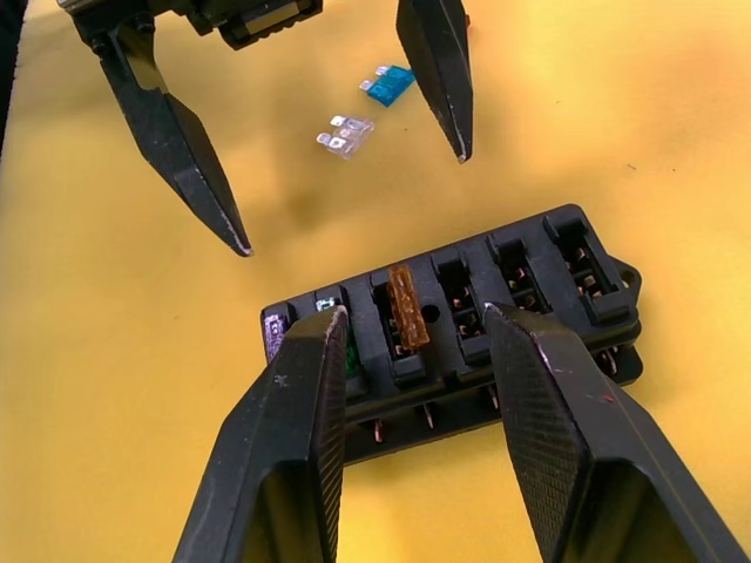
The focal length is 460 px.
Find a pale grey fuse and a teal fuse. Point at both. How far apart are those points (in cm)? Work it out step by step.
Pale grey fuse: pixel (346, 133), depth: about 18.6 cm
Teal fuse: pixel (387, 82), depth: about 18.8 cm
Gap across the image: about 2.7 cm
Depth gap = 18.8 - 18.6 = 0.2 cm
Total distance = sqrt(gap across the image^2 + depth gap^2) = sqrt(2.7^2 + 0.2^2) = 2.7 cm
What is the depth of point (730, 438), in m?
0.111
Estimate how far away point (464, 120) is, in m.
0.135
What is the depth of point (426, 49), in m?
0.135
